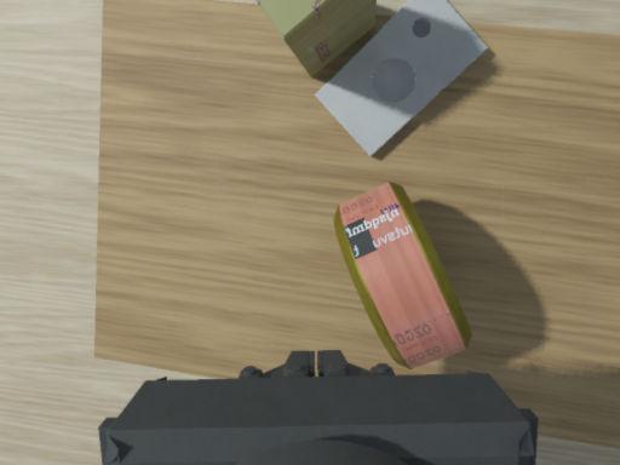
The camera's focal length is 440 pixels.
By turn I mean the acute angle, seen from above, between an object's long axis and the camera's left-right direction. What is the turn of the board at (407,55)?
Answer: ~43°
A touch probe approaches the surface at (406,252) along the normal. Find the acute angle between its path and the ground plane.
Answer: ~66°
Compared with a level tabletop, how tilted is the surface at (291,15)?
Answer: ~0°
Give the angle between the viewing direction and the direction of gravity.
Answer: ~12°
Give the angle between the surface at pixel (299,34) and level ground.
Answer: ~89°
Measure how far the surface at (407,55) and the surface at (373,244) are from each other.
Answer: ~11 centimeters
